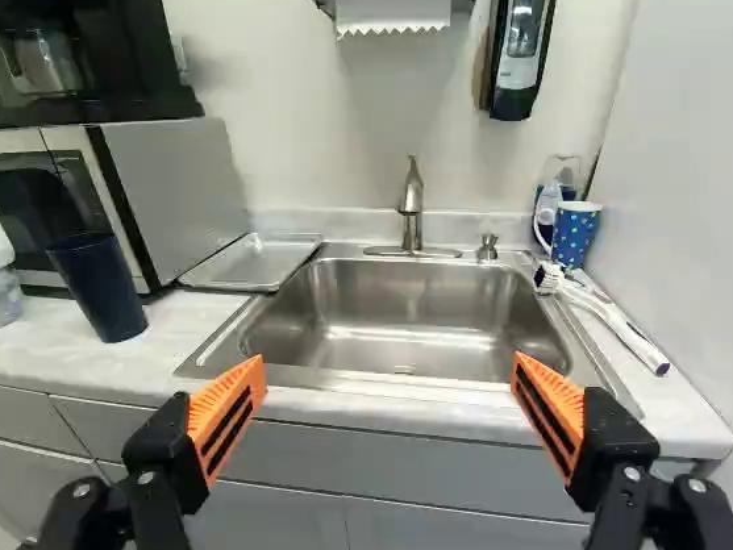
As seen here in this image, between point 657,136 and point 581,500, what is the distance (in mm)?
650

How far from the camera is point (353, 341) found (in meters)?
0.826

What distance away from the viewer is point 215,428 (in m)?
0.131

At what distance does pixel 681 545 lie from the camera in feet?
0.281

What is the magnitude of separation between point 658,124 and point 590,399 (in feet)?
2.059

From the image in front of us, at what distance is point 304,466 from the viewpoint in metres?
0.454

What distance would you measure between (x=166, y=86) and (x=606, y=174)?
36.99 inches

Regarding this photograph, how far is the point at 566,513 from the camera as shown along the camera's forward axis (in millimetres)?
407

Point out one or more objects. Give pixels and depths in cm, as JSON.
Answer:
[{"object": "blue dotted cup", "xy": [574, 233], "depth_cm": 65.6}, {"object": "flat metal tray", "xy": [253, 261], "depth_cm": 82.1}, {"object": "faucet", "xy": [412, 205], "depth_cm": 75.9}, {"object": "microwave", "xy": [179, 194], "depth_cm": 68.1}, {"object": "white-handled brush", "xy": [611, 313], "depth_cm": 49.7}, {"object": "dark blue cup", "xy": [99, 288], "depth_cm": 49.0}]

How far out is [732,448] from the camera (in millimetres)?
307

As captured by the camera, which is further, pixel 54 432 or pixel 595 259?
pixel 595 259

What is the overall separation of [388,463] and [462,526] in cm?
18.7

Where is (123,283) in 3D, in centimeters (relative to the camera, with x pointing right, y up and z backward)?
(-38.1, -1.4, -51.2)

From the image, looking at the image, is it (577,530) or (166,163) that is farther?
(166,163)

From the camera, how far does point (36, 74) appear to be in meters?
0.611

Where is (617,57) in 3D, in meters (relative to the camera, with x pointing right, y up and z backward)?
(0.539, 0.467, -0.649)

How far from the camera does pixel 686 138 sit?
1.430 ft

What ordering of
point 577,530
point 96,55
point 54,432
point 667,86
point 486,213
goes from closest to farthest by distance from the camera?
point 577,530 → point 667,86 → point 54,432 → point 96,55 → point 486,213
